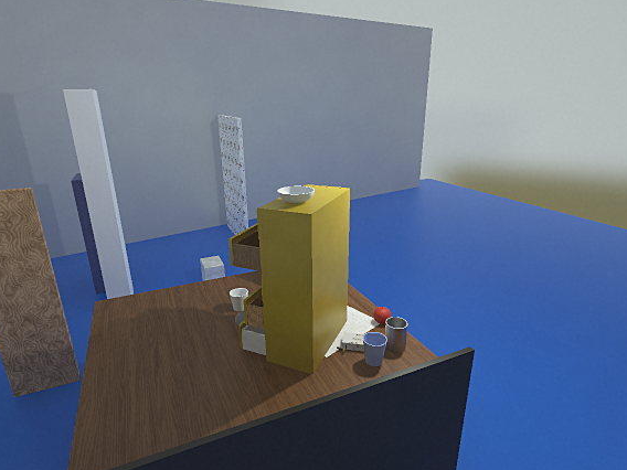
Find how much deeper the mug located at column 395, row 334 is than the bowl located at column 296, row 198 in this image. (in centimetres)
20cm
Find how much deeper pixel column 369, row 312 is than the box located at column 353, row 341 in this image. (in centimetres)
25cm
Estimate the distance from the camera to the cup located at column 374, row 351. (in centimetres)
134cm
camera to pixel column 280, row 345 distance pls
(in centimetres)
135cm
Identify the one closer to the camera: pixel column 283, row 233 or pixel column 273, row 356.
pixel column 283, row 233
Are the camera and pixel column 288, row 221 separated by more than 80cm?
yes
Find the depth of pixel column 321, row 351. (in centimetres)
139cm
